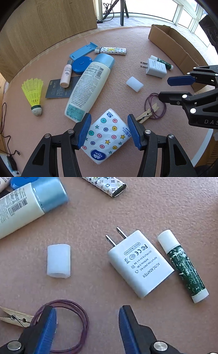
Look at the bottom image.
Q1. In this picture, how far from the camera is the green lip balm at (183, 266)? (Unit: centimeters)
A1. Approximately 15.4 cm

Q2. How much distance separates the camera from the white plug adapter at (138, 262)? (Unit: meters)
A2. Approximately 0.147 m

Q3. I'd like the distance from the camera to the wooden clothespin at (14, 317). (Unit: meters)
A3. Approximately 0.155 m

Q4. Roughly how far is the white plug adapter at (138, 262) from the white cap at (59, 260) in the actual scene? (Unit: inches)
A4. Approximately 2.7 in

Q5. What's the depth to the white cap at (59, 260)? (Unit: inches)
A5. Approximately 6.3 in

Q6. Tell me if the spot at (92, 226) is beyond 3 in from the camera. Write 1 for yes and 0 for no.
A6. 1

